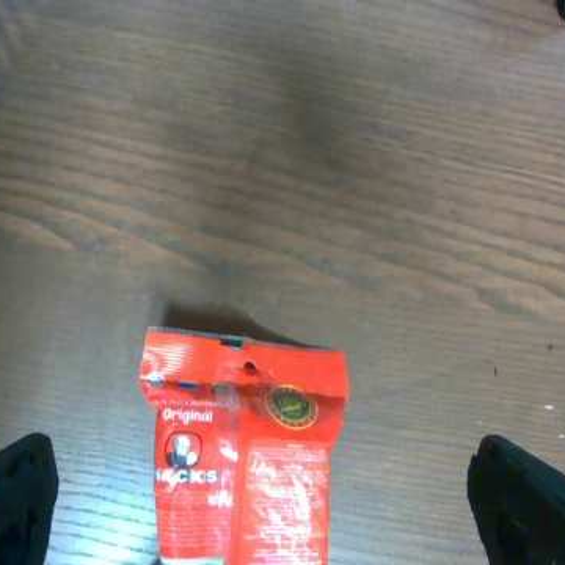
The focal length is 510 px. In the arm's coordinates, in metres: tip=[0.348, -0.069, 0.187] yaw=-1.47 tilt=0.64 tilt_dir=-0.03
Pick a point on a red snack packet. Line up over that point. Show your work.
Red snack packet: pixel (247, 397)
Going straight down, the gripper lands at: (225, 409)
Offset right in the picture ≈ 0.011 m
Offset up in the picture ≈ 0.005 m
Picture right, in the arm's axes = (cos(yaw), sin(yaw)) = (cos(-1.47), sin(-1.47)) = (0.101, -0.995)
Picture up, in the arm's axes = (-sin(yaw), cos(yaw)) = (0.995, 0.101)
Move = offset right × picture right + offset up × picture up = 0.011 × (0.101, -0.995) + 0.005 × (0.995, 0.101) = (0.006, -0.010) m
New position = tip + move = (0.348, -0.069) + (0.006, -0.010) = (0.354, -0.079) m
Distance to move = √(0.006² + (-0.010)²) = 0.012 m
Lined up before the move (within 0.02 m)? 0.012 < 0.02, so yes
